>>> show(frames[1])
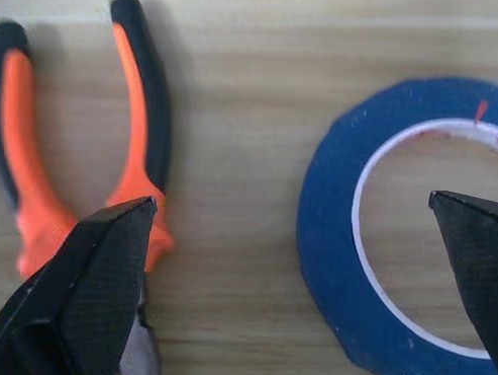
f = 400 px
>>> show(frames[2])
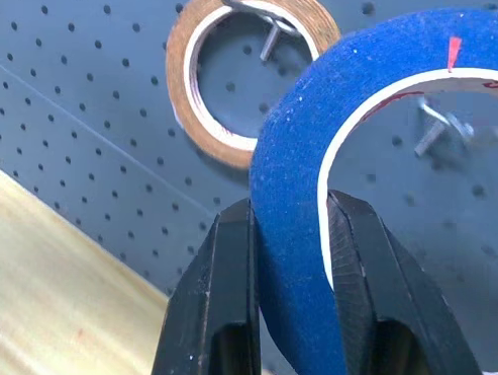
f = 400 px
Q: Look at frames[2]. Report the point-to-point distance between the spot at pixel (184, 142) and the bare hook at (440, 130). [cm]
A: approximately 14.5 cm
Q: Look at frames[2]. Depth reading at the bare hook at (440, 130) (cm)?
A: approximately 18.7 cm
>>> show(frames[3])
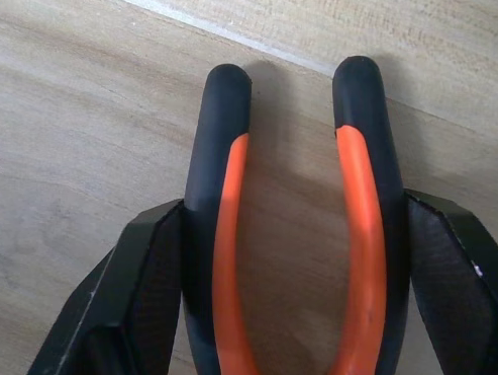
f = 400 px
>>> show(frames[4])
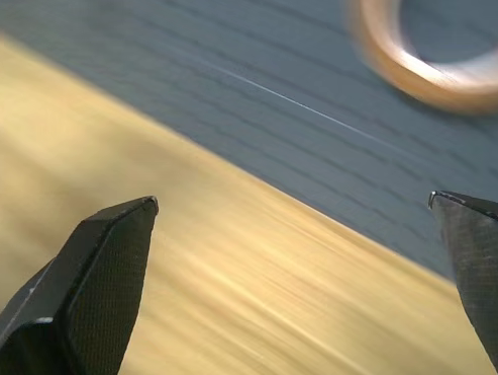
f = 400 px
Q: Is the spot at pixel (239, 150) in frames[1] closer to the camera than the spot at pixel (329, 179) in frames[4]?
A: yes
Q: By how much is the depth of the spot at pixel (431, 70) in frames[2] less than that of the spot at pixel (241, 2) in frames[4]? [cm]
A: 14.5 cm
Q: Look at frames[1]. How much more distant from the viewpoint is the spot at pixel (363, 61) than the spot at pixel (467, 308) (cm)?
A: approximately 7.8 cm
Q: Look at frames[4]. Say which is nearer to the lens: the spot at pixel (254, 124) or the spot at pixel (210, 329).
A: the spot at pixel (210, 329)
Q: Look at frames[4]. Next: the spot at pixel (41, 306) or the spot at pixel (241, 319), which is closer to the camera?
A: the spot at pixel (41, 306)
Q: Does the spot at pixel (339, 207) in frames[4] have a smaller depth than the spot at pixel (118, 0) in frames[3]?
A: no
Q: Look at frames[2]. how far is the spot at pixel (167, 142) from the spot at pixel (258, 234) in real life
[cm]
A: approximately 17.5 cm
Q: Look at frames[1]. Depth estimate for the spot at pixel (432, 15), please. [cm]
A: approximately 17.3 cm
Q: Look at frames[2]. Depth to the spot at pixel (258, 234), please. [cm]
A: approximately 9.2 cm
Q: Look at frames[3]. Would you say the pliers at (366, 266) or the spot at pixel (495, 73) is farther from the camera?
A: the spot at pixel (495, 73)
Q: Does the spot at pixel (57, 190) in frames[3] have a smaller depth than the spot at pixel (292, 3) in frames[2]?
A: yes
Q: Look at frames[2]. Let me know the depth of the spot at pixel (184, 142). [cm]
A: approximately 24.8 cm
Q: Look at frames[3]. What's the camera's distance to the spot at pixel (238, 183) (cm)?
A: approximately 9.7 cm
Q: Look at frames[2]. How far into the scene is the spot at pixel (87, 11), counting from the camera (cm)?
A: approximately 24.3 cm
